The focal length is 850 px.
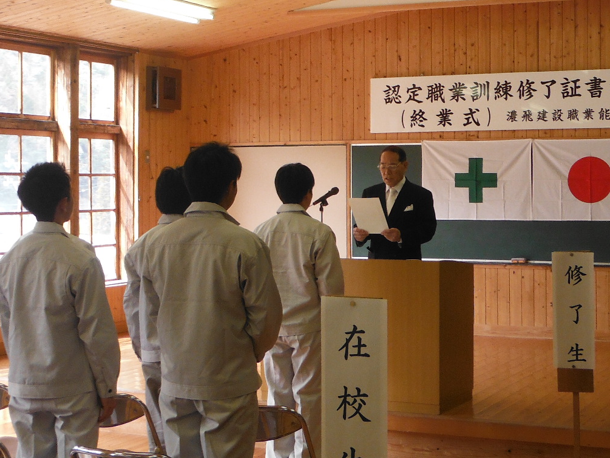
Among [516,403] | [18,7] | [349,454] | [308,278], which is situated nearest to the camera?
[349,454]

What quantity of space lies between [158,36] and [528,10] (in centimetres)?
363

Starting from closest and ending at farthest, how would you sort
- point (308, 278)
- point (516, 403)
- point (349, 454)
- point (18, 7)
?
point (349, 454), point (308, 278), point (516, 403), point (18, 7)

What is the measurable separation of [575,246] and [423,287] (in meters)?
3.59

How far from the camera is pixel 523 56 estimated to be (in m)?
7.83

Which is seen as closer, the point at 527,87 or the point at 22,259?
the point at 22,259

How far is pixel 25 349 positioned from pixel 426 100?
5890mm

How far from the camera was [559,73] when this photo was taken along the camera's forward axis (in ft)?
25.1

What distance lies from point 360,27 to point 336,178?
5.16 feet

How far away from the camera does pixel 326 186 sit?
8784mm

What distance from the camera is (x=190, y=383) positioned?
2746 millimetres

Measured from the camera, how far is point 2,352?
25.7 ft

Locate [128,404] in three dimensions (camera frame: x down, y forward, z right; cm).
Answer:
(67, 333, -67)

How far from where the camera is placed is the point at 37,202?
301cm

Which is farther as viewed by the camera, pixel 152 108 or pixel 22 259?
pixel 152 108

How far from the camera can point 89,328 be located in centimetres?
301

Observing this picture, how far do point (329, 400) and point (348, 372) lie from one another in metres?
0.10

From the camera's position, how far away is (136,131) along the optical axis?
8932 mm

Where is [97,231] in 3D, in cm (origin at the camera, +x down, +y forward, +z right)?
(2, 885, -210)

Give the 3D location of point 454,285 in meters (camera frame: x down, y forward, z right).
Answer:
(0.32, 4.74, 0.84)

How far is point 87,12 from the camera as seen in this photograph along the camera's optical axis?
7.44 metres

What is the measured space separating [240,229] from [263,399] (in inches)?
119

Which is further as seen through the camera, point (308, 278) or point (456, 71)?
point (456, 71)
